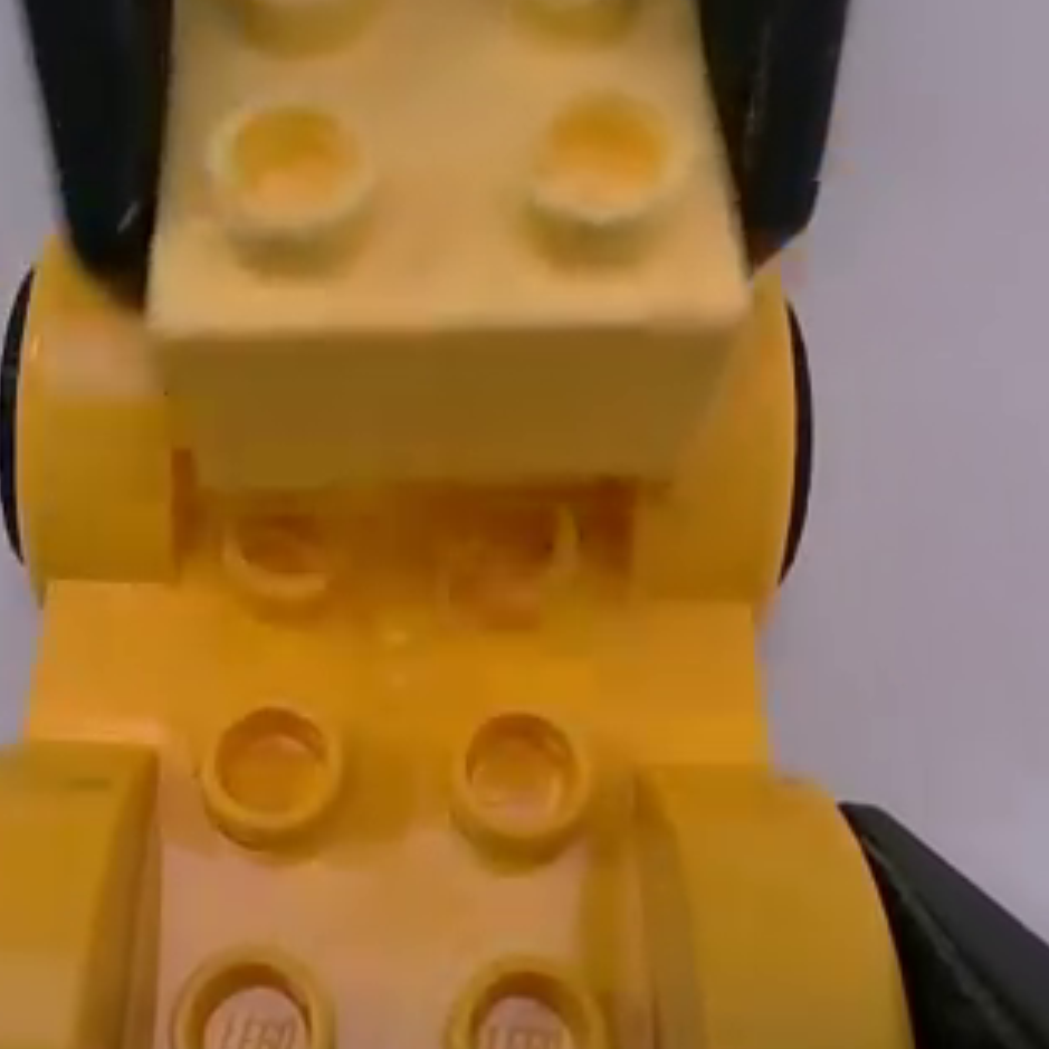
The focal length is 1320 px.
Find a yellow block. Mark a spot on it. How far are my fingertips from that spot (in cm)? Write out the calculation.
Where the fingertips would meet: at (392, 893), depth ≈ 9.5 cm
Yellow block: at (450, 253), depth ≈ 7.5 cm
Ahead = object depth - fingertip depth = 7.5 - 9.5 = -2.0 cm
Right of the fingertips ≈ 0.3 cm
Down from the fingertips ≈ -4.4 cm
Straight-line distance = √(ahead² + right² + down²) = √((-2.0)² + 0.3² + (-4.4)²) = 4.8 cm
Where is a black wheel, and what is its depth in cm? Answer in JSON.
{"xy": [799, 497], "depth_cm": 10.8}
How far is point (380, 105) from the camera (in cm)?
7.9
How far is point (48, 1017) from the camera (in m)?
0.071
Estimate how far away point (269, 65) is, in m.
0.080
